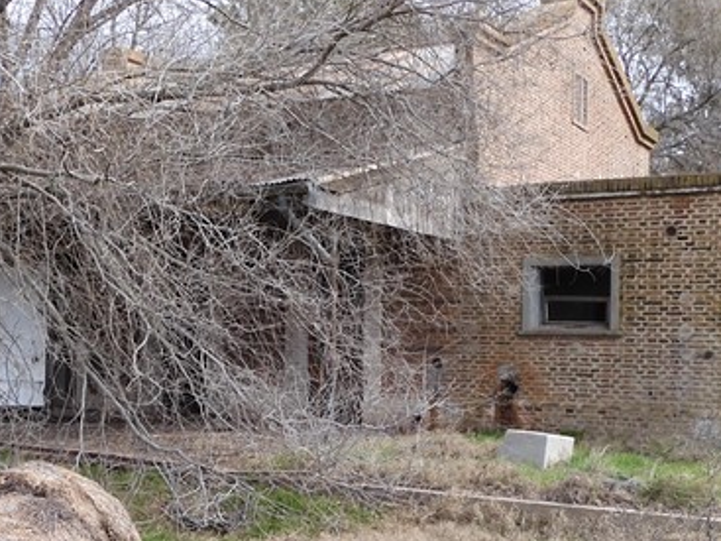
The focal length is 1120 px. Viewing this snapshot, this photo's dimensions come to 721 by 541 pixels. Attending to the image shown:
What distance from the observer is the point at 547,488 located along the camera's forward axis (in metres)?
9.11

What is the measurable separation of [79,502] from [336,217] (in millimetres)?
7360

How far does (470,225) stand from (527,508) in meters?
5.54

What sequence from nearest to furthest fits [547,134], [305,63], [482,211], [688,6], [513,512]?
1. [513,512]
2. [305,63]
3. [482,211]
4. [547,134]
5. [688,6]

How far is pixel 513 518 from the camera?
8327 millimetres

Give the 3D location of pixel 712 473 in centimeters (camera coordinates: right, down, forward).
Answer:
(297, 171, 947)

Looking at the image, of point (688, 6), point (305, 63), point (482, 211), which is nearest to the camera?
point (305, 63)

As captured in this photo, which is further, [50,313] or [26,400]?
[26,400]

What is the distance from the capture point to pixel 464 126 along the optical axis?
1175 cm

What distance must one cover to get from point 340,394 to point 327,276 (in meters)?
1.97

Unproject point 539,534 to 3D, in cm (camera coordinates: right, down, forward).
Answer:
(128, 189, 799)

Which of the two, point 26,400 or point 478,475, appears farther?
point 26,400

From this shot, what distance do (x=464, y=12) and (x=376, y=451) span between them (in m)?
4.25

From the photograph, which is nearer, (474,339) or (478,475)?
(478,475)

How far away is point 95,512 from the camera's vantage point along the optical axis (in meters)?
5.87

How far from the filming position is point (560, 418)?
14.1m

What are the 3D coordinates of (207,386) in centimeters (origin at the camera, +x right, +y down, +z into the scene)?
(-123, 93, 891)

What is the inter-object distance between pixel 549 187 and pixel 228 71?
19.9ft

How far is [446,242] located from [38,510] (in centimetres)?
946

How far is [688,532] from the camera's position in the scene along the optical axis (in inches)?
272

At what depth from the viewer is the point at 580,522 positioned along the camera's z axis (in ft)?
26.0

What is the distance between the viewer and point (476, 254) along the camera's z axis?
14.4 metres

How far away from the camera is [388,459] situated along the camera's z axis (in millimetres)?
10183
